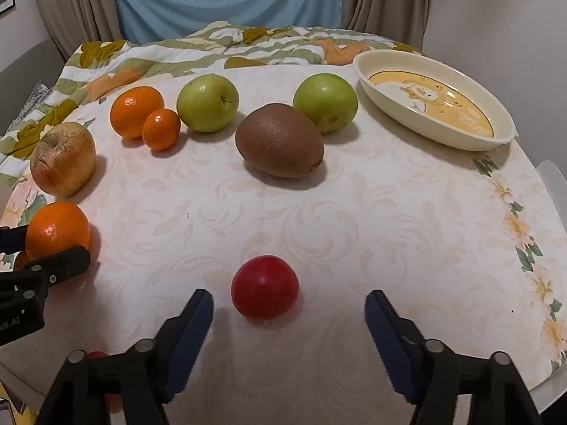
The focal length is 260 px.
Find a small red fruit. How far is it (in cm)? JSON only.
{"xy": [265, 285], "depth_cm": 11.4}
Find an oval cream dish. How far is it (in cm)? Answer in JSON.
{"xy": [427, 95], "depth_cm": 24.6}
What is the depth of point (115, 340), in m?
0.117
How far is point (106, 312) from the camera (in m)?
0.126
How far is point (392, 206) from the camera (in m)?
0.165
